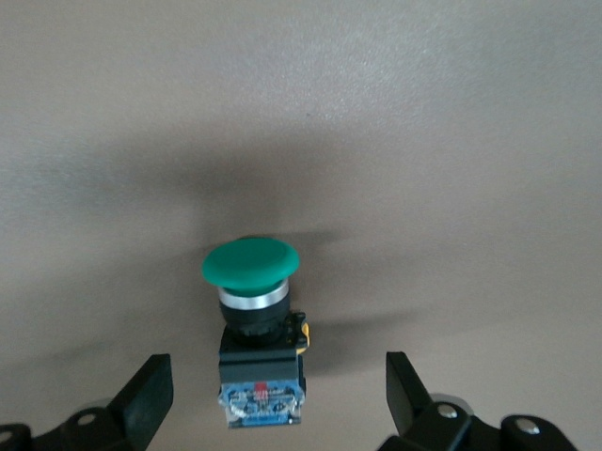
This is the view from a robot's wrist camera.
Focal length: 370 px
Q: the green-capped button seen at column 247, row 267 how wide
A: 38 millimeters
